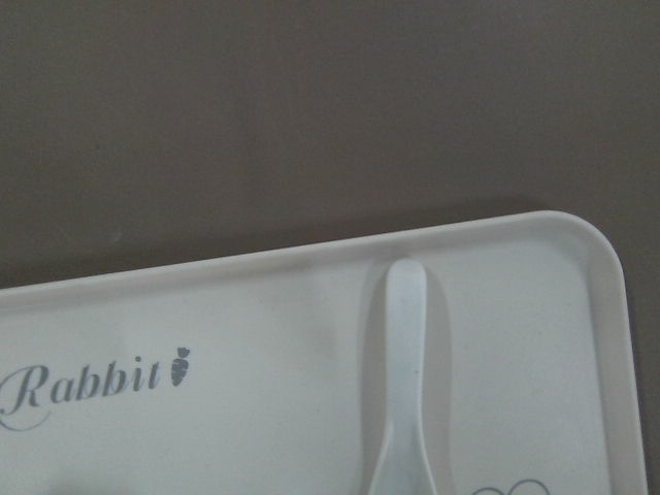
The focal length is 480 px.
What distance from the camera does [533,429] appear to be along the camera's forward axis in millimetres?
217

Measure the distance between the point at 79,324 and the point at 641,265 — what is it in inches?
9.92

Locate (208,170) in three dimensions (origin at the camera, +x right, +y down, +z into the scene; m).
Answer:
(-0.053, -0.035, 0.209)

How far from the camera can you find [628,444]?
0.715 ft

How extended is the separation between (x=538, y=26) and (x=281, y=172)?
0.132 meters

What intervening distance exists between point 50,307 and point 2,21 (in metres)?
0.124

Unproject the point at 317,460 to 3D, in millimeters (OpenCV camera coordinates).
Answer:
(-6, 93, 213)

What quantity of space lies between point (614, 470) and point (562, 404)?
4.0 centimetres

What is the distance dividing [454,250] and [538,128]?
0.218 ft

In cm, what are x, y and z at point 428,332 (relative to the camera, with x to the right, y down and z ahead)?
(4.3, 3.6, 21.1)

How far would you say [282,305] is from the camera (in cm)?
21.1

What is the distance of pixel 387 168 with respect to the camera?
212 mm

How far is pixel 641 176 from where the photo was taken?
0.217m

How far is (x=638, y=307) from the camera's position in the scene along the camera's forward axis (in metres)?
0.219

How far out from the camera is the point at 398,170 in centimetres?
21.2

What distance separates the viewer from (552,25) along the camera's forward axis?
21.3cm

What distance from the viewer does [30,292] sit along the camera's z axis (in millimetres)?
203

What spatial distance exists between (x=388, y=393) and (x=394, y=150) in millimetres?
105
